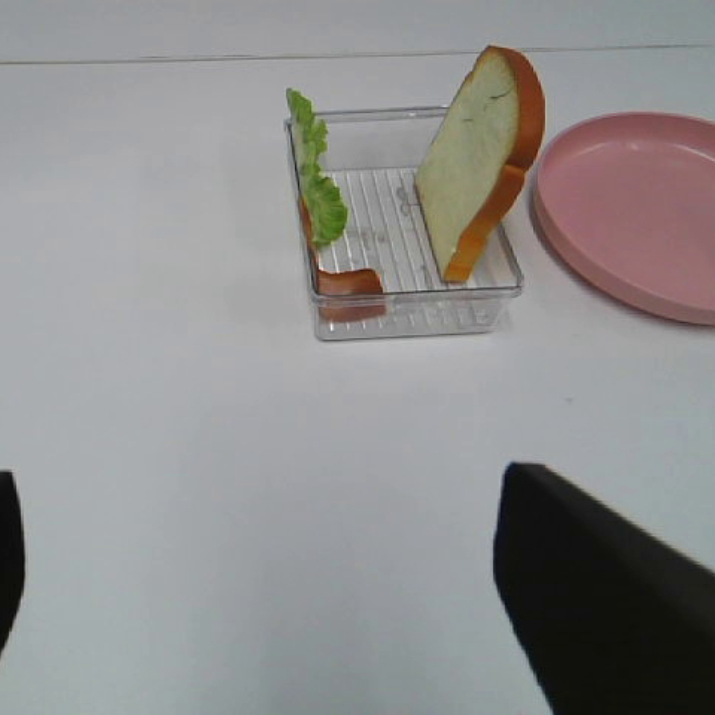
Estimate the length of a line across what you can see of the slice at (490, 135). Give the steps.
Actual span ≈ 13.8 cm
Endpoints: (433, 249), (528, 63)
Span in pixels = √((528 − 433)² + (249 − 63)²) = 209 px
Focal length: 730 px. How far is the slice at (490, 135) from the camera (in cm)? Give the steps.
Depth = focal length × actual span ÷ span in pixels = 730 × 13.8 ÷ 209 = 48.2 cm
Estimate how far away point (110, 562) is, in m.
0.40
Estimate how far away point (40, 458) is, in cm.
43.5
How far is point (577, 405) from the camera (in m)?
0.46
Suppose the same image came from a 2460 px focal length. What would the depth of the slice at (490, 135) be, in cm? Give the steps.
Depth = focal length × actual span ÷ span in pixels = 2460 × 13.8 ÷ 209 = 162.4 cm
